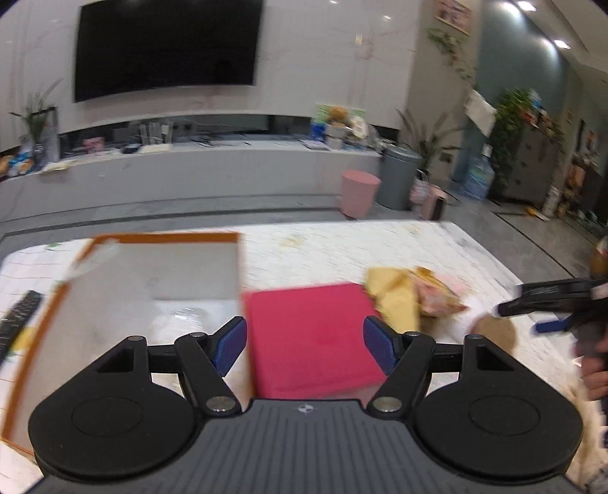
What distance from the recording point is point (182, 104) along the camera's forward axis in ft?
4.88

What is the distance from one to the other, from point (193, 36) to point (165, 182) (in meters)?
0.91

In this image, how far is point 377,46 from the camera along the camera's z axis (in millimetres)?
1580

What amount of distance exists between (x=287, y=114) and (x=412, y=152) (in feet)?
2.83

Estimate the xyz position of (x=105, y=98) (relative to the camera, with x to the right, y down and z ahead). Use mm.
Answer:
(-1273, -993, 1268)

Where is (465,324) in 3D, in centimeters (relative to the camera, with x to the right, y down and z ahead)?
(22.6, 9.8, 35.0)

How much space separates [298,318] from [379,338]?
0.13m

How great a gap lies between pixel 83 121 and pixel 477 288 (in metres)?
2.19

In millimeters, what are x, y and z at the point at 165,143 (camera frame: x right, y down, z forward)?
(-869, -691, 1521)

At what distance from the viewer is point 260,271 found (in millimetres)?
471

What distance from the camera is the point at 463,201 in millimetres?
2274

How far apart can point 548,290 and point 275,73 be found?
6.087 feet

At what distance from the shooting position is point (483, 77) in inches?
74.40

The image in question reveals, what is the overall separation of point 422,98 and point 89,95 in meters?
2.39

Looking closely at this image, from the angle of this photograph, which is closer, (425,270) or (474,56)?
(425,270)

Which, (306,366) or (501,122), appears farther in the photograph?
(501,122)

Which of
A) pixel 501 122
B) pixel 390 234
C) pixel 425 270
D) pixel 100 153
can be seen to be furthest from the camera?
pixel 501 122

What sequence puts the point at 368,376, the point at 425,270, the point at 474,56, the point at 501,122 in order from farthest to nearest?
the point at 501,122, the point at 474,56, the point at 425,270, the point at 368,376

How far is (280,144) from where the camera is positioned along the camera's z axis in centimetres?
172.0

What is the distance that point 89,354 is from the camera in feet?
0.90

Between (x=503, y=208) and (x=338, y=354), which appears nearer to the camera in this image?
(x=338, y=354)

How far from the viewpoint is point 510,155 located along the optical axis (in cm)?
215.8

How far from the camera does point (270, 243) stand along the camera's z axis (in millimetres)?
550
